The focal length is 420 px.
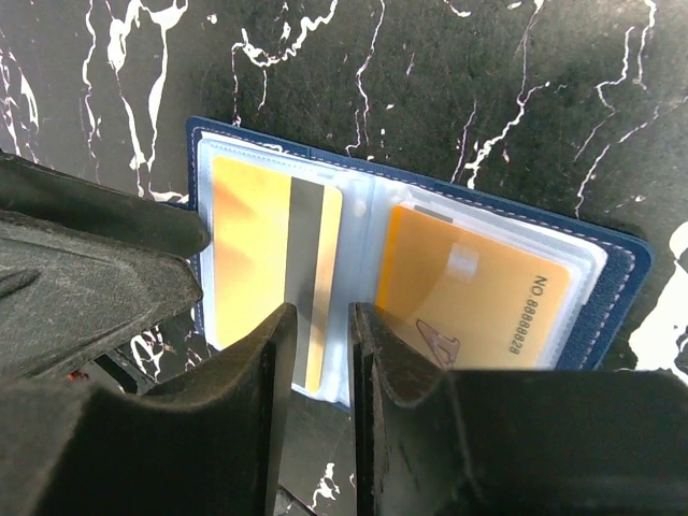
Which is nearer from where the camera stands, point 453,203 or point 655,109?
point 655,109

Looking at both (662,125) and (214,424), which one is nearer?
(214,424)

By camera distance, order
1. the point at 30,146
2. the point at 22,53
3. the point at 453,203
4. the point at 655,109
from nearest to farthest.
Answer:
the point at 655,109, the point at 453,203, the point at 22,53, the point at 30,146

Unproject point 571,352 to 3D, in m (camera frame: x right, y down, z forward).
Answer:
(0.064, 0.025, 0.118)

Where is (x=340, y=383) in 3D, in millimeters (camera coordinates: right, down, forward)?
(-2, 49, 171)

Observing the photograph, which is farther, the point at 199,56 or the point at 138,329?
the point at 199,56

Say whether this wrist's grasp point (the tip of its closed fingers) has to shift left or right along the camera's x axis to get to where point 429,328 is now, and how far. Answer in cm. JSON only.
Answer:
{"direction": "right", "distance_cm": 3.5}

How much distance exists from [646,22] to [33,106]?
0.882ft

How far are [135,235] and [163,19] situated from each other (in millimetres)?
82

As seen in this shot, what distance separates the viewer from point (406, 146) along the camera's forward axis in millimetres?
127

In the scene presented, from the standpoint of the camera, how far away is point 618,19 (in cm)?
9.2

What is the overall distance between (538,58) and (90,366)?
318mm

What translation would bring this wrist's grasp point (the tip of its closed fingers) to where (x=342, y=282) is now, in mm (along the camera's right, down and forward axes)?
(7, -10, -1)

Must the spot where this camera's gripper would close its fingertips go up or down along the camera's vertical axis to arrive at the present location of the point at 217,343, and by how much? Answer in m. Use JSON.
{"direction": "down", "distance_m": 0.019}

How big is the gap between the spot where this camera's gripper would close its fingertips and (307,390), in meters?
0.05

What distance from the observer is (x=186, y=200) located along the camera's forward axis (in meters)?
0.19

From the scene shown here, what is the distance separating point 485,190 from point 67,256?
107 mm

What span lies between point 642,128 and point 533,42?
3.2 cm

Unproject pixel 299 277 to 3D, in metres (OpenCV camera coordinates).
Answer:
(-0.017, 0.006, 0.155)

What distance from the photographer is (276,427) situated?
0.10 metres

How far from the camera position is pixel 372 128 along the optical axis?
0.13 m

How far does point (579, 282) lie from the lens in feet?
0.36

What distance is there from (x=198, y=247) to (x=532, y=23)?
132 mm

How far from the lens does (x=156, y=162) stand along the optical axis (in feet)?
0.62

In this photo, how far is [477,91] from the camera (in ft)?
0.36

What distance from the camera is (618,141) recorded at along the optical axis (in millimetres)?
99

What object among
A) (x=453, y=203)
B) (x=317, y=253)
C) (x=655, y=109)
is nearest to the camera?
(x=655, y=109)
